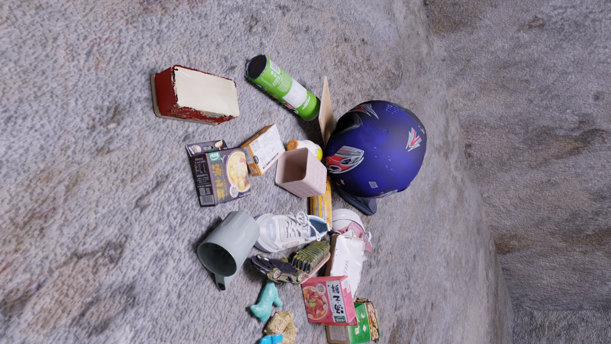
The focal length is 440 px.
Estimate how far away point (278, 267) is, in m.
0.940
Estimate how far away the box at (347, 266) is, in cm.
114.5
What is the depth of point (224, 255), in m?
0.812
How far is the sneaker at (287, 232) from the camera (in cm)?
101.8
